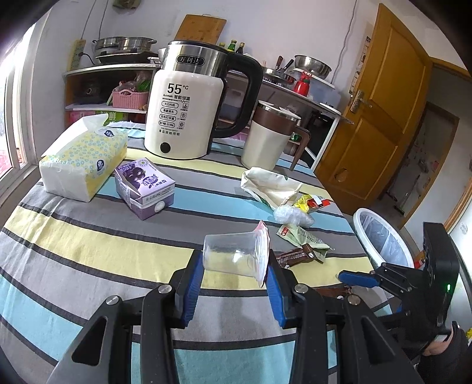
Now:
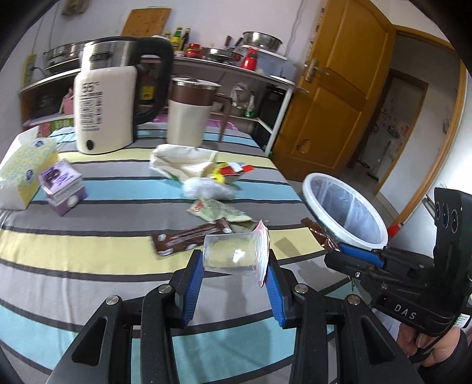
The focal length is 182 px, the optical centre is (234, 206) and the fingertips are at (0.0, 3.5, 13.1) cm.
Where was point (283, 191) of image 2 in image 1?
[341, 223]
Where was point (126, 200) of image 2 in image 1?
[217, 215]
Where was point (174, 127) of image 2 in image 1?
[254, 148]
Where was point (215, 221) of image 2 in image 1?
[302, 246]
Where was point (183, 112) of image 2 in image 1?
[266, 137]
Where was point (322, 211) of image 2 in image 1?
[369, 244]
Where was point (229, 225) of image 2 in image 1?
[312, 251]
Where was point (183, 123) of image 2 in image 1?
[265, 147]
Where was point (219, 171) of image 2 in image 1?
[304, 202]
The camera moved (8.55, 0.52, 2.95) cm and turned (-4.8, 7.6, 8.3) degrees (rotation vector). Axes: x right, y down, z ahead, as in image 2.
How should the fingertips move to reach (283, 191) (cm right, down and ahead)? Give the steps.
In image 1: (341, 223)
Lens distortion: too large to triangulate
Depth ~ 31.4 cm
Right of the camera ~ 8.7 cm
Down from the camera ~ -2.7 cm
Offset = (right, down, depth) - fingertips = (8.7, -2.7, 31.4) - (0.0, 3.5, 13.1) = (8.7, -6.2, 18.3) cm
Would the fingertips close on that exact spot? no
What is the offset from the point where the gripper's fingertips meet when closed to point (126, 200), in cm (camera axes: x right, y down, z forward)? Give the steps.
In image 1: (217, 215)
Lens distortion: too large to triangulate
Depth ~ 20.1 cm
Right of the camera ~ -13.5 cm
Down from the camera ~ -0.8 cm
Offset = (right, down, depth) - fingertips = (-13.5, -0.8, 20.1) - (0.0, 3.5, 13.1) = (-13.5, -4.3, 7.0) cm
Would the fingertips close on that exact spot? no
